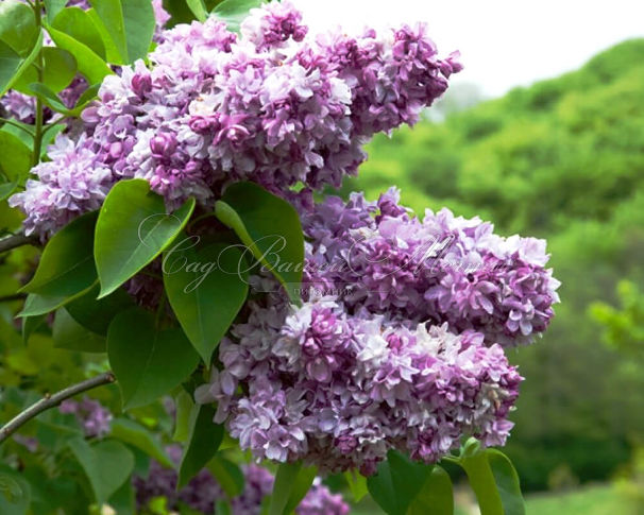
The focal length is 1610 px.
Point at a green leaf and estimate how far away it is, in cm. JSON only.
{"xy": [266, 230], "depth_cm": 82.3}
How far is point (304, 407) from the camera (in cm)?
82.4
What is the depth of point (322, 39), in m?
0.83
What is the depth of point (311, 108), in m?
0.80
